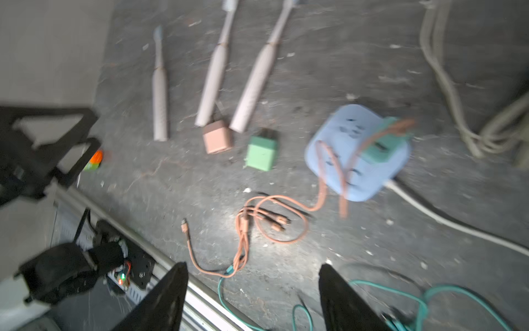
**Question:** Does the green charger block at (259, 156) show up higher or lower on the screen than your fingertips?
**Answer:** higher

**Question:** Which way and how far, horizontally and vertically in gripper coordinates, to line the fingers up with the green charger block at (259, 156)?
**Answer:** right by 0.2 inches; down by 1.0 inches

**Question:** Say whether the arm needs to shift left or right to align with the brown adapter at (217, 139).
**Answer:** left

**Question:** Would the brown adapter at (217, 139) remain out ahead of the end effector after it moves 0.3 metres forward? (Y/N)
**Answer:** N

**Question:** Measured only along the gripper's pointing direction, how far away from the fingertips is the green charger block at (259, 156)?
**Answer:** roughly 7.6 inches

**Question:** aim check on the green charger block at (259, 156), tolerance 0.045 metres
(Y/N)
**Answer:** Y

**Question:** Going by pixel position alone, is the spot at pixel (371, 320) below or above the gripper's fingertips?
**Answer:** below

